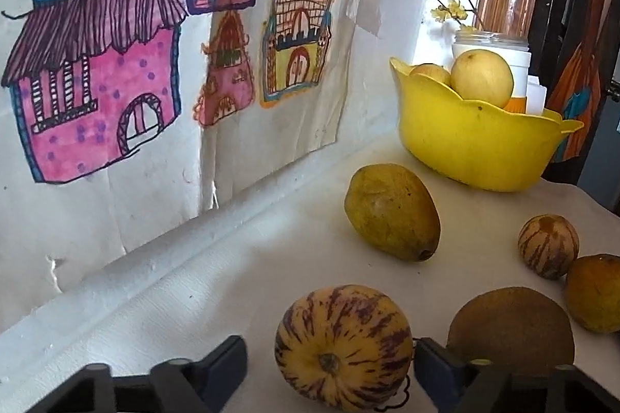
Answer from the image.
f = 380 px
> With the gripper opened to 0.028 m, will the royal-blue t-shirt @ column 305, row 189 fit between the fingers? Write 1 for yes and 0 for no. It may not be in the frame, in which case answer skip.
skip
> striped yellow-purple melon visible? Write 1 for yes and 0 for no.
1
